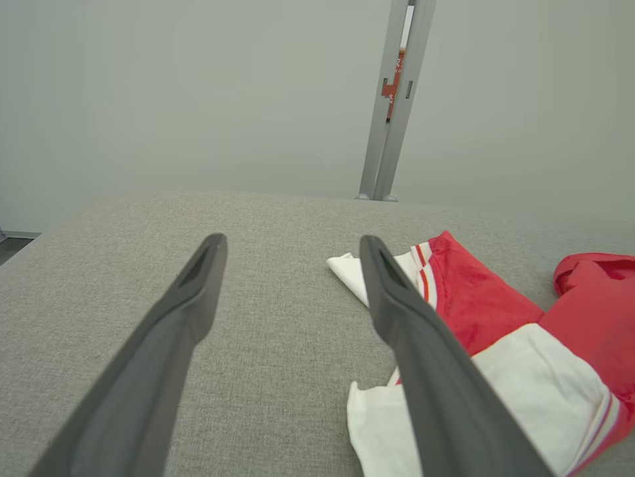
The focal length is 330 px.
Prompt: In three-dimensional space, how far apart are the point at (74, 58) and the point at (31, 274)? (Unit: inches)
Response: 22.1 in

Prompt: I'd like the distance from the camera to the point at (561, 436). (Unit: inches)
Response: 6.4 in

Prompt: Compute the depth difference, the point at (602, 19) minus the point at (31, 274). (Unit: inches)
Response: 13.9 in

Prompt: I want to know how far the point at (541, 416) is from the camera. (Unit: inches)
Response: 6.6 in

